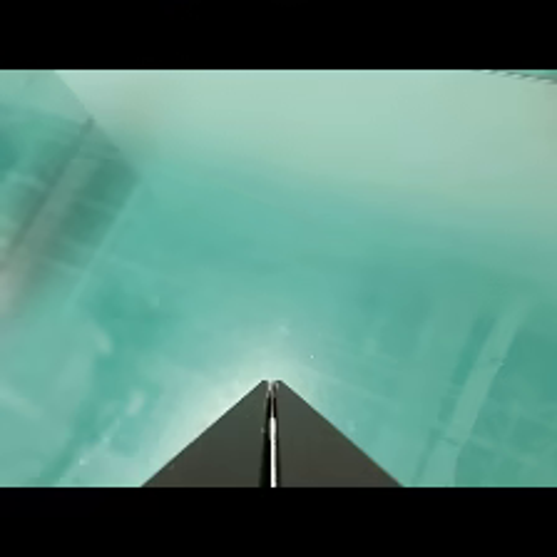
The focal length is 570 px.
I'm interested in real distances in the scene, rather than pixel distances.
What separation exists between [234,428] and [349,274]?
1.257 feet

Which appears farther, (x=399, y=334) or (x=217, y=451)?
(x=399, y=334)

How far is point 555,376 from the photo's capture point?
1.409ft

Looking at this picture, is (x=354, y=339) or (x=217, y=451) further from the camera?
(x=354, y=339)

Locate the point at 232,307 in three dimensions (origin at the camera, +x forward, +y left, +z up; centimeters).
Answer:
(51.9, 0.9, 0.2)

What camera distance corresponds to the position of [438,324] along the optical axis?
18.31 inches

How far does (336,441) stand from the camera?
123mm

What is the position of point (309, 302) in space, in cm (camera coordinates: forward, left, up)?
(50.2, -6.0, 0.6)

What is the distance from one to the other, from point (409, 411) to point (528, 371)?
94mm

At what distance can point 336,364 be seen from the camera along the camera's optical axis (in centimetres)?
47.9

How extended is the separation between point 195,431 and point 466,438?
8.48 inches

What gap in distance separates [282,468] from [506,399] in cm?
37.2

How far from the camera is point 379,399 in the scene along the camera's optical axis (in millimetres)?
461

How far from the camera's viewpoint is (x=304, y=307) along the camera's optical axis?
50.2 centimetres

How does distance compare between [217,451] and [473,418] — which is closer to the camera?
[217,451]

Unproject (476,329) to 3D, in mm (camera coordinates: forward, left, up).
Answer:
(456, -187, -16)

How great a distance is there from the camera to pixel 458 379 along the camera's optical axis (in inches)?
17.65

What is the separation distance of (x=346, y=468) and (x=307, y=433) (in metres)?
0.02

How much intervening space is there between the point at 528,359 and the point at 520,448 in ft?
0.22

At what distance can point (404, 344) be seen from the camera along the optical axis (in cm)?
46.9

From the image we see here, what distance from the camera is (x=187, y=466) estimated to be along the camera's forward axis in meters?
0.11
